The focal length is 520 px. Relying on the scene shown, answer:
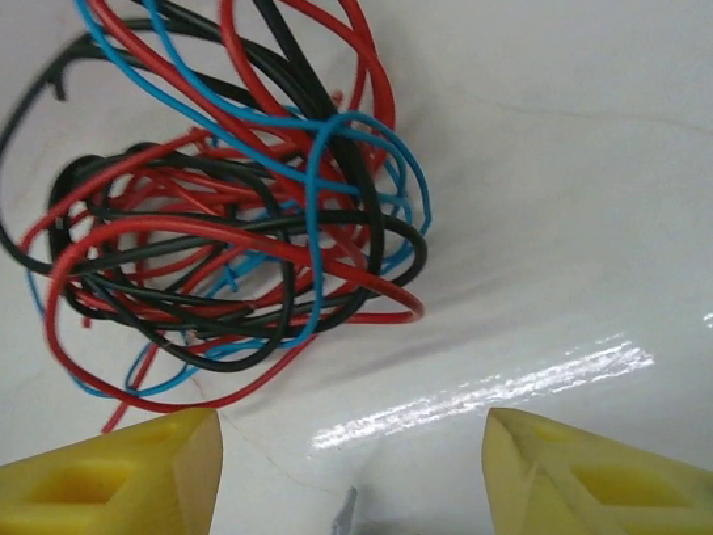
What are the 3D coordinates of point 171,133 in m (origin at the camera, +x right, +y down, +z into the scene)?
(-0.066, -0.048, 0.180)

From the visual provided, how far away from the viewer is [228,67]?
166 millimetres

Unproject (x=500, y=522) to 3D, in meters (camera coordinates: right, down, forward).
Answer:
(0.024, 0.043, 0.088)

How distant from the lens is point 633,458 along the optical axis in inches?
2.90

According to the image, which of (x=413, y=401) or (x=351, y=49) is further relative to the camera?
(x=413, y=401)

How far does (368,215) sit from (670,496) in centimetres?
7.6

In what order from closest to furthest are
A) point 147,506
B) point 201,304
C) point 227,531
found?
point 147,506
point 201,304
point 227,531

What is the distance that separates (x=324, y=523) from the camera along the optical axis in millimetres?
200

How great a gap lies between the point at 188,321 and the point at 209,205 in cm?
3.9

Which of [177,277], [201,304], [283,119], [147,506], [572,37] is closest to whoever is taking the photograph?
[147,506]

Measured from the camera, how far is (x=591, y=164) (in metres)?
0.14

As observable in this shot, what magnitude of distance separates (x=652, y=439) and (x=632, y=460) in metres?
0.09

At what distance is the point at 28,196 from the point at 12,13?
7.1cm

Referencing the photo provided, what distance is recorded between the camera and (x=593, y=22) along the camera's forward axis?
0.13 metres

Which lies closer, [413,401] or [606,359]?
[606,359]

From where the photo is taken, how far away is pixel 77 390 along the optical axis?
0.23 metres

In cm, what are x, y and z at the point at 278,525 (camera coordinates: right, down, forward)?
(-3.1, 10.3, 20.8)

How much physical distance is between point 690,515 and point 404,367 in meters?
0.11

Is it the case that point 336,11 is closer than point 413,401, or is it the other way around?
point 336,11

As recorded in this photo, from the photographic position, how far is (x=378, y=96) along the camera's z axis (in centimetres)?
13.8

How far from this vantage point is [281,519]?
20.7cm

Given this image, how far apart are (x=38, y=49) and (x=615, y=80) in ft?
0.66

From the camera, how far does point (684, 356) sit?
0.469 feet
